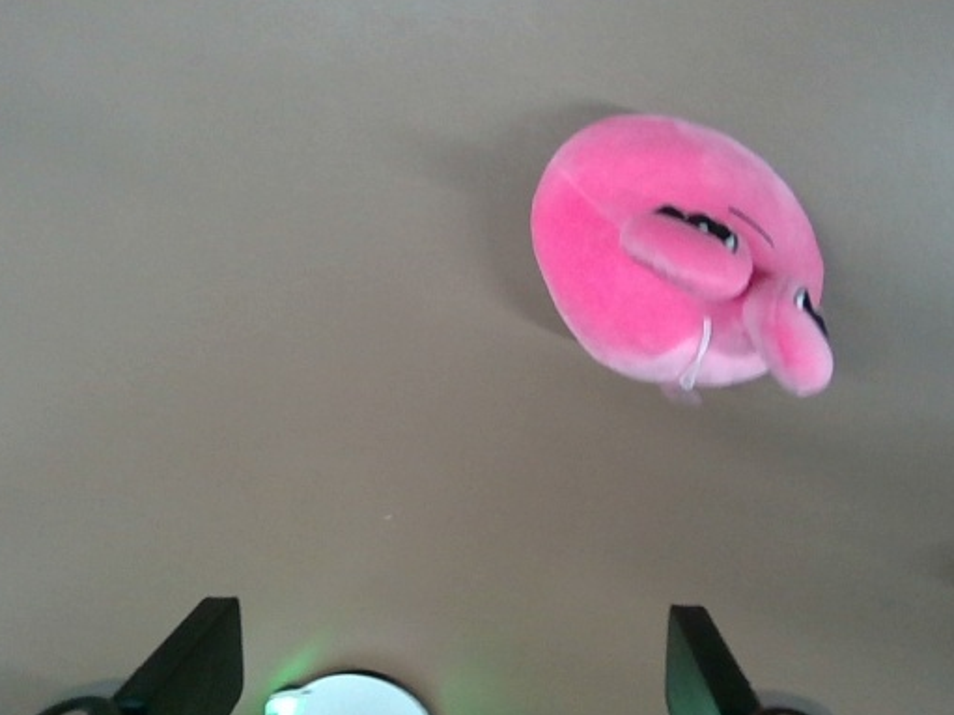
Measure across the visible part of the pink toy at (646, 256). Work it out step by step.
Actual size ≈ 17.0 cm
Edge pixels: (538, 258), (820, 254)
Size in the image = √((820 − 538)² + (258 − 254)²) = 282 px
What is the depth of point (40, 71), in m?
0.492
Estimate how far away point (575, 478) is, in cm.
57.4
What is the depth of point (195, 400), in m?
0.577
